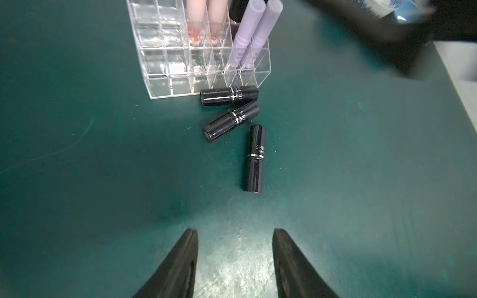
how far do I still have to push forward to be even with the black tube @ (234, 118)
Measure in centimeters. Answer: 12.9 cm.
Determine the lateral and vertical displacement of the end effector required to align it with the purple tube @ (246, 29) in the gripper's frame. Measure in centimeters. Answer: 1.1 cm right / 10.9 cm up.
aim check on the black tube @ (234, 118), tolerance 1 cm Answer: No.
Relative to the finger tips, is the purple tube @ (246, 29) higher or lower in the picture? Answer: Higher.
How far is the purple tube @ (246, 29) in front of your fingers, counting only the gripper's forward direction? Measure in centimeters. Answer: 13.8 cm.
